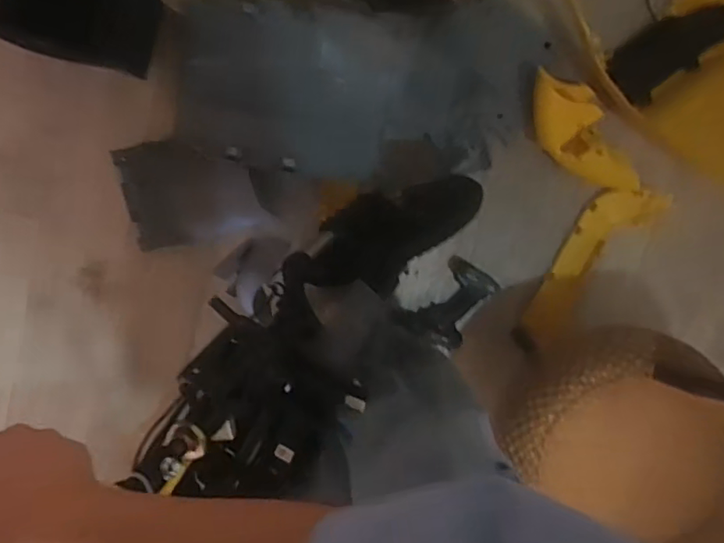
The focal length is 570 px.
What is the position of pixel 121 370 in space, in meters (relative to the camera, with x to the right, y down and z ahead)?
(-0.559, 0.231, 1.297)

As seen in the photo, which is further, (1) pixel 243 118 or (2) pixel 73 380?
(2) pixel 73 380

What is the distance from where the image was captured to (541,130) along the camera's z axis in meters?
1.242

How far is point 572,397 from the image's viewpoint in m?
1.085

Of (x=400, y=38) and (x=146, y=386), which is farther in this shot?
(x=146, y=386)

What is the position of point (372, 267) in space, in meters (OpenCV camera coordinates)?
(0.019, -0.007, 1.096)

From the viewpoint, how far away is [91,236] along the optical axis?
128.7 centimetres

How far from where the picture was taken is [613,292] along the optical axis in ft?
4.591

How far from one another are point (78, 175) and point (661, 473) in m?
1.383

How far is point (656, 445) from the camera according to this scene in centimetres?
111.0

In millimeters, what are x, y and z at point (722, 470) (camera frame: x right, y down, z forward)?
(677, 374, 1107)

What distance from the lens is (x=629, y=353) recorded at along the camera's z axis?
105.1 centimetres

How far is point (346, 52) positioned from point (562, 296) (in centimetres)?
70.0

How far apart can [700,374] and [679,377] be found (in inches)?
1.85

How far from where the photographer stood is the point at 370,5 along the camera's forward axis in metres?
1.096

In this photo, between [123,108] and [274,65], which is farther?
[123,108]

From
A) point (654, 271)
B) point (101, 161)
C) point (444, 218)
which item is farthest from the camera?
point (654, 271)

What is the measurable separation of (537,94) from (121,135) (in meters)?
0.907

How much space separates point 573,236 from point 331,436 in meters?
0.694

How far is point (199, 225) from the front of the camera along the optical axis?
47.98 inches

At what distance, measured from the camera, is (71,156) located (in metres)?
1.268

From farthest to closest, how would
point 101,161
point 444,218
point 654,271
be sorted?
1. point 654,271
2. point 101,161
3. point 444,218

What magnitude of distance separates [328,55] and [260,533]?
3.190 feet
